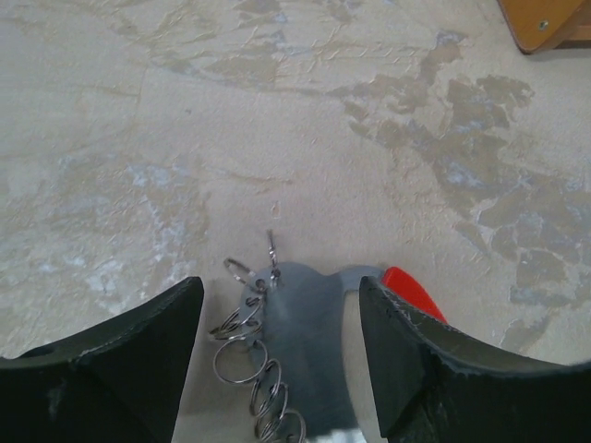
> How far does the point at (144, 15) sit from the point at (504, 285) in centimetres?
The Euclidean distance from the point at (504, 285) to the point at (144, 15) measures 25.2 centimetres.
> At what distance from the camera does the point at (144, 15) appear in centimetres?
Along the camera's viewing axis, the point at (144, 15) is 21.1 centimetres out.
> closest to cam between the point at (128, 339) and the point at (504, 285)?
Depth-wise, of the point at (128, 339) and the point at (504, 285), the nearer is the point at (128, 339).
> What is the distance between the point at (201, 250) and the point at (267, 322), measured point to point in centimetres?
Between the point at (201, 250) and the point at (267, 322), the distance is 4.5 centimetres.
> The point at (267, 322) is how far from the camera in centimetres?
The distance from the camera to the point at (267, 322) is 16.1 centimetres.
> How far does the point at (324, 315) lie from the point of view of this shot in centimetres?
The point at (324, 315) is at a depth of 16.6 centimetres.
